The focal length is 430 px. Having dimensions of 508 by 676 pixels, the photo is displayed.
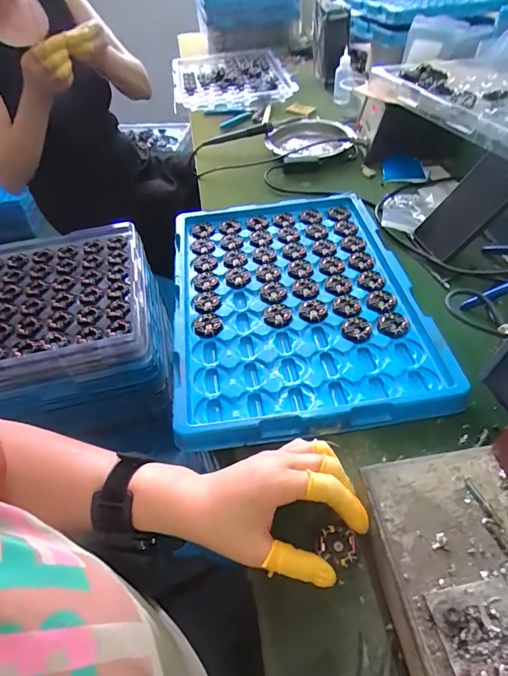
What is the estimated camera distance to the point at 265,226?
613 mm

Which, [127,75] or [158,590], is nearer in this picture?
[158,590]

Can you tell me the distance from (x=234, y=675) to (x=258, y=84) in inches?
45.96

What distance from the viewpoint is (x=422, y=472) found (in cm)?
30.9

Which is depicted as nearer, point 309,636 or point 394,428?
point 309,636

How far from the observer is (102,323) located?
0.561 meters

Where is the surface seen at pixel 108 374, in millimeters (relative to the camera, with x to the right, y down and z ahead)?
(-187, 47, 550)

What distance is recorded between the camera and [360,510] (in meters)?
0.297

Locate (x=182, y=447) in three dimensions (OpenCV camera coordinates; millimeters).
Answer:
(-64, 98, 384)

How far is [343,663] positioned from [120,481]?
0.660ft

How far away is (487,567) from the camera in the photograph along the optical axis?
0.870 feet

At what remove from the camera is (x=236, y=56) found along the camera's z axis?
1.193 metres

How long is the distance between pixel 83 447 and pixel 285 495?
0.635 feet

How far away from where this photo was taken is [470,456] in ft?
1.037

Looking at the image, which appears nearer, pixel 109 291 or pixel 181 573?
pixel 181 573

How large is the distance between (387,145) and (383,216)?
8.28 inches

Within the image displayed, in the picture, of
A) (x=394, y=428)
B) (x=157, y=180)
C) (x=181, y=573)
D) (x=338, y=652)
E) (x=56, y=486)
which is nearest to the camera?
(x=338, y=652)

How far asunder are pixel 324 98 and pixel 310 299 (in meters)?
0.749

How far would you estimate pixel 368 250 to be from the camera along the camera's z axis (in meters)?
0.560

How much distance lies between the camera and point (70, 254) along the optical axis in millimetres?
679

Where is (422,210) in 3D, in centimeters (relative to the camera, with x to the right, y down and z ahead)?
(25.0, -18.8, 63.3)

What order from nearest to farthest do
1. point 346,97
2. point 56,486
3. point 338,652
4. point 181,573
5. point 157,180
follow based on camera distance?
point 338,652
point 56,486
point 181,573
point 346,97
point 157,180

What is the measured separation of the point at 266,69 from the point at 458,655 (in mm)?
1253
